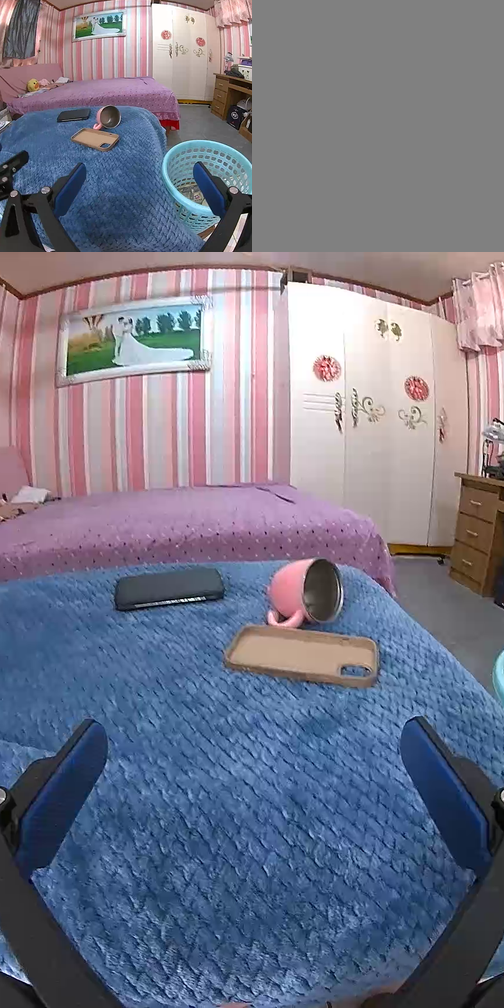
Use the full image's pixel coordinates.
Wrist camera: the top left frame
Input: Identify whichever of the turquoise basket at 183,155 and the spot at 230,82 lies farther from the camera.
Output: the spot at 230,82
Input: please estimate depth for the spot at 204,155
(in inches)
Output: about 13.8 in
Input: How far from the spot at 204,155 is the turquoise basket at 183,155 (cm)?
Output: about 7.7 cm
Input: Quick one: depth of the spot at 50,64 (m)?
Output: about 2.398 m
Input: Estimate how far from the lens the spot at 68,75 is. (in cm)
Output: about 293.2 cm
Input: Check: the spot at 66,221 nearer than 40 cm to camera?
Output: yep
